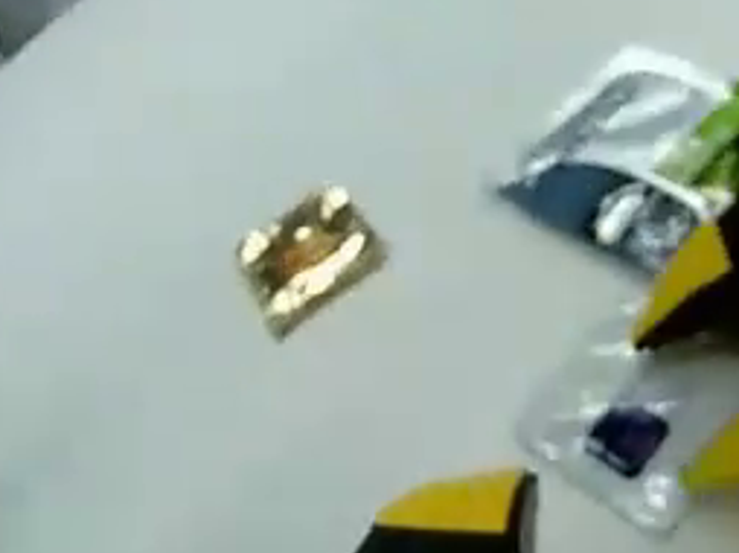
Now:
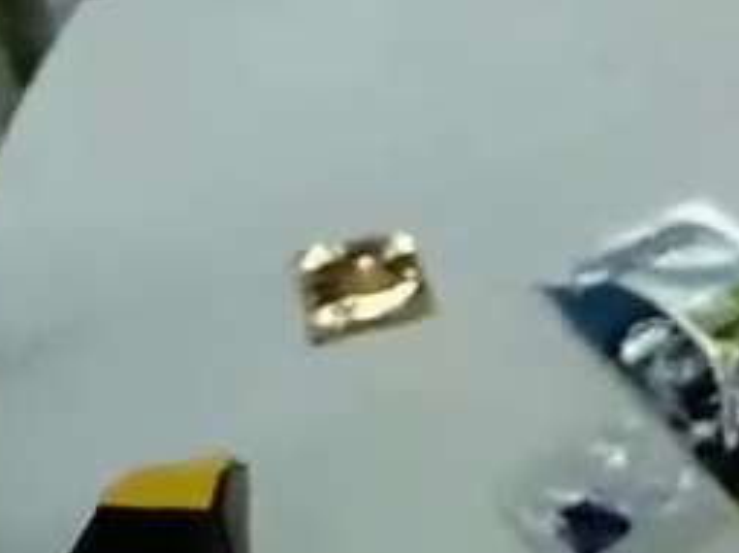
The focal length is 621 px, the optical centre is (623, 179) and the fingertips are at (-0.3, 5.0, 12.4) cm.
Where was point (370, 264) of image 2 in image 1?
[310, 233]
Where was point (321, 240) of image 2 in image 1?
[255, 226]
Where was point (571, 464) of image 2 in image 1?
[580, 371]
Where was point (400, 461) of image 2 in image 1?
[402, 432]
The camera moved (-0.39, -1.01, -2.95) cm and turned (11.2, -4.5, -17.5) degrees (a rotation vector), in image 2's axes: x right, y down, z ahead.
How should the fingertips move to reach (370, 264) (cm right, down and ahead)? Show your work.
Same point in image 1: (310, 233)
Lens distortion: too large to triangulate
Depth ~ 29.9 cm
Right of the camera ~ -13.0 cm
Down from the camera ~ 4.4 cm
Offset = (right, down, depth) - fingertips = (-13.0, 4.4, 29.9) - (-0.3, 5.0, 12.4) = (-12.7, -0.6, 17.5) cm
Is that point where the fingertips would close? no
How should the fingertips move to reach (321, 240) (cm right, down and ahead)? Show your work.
Same point in image 1: (255, 226)
Lens distortion: too large to triangulate
Depth ~ 30.9 cm
Right of the camera ~ -16.5 cm
Down from the camera ~ 3.3 cm
Offset = (right, down, depth) - fingertips = (-16.5, 3.3, 30.9) - (-0.3, 5.0, 12.4) = (-16.2, -1.7, 18.5) cm
Is that point where the fingertips would close? no
